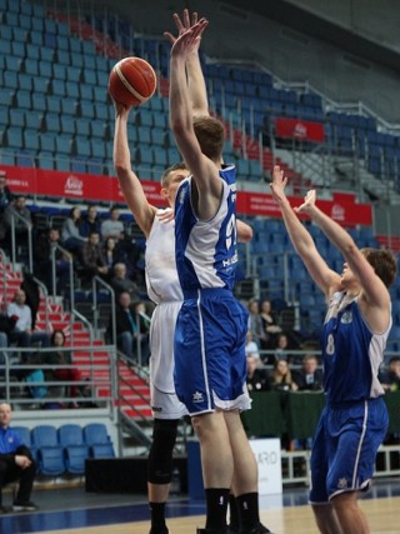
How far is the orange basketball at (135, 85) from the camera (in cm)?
648.8
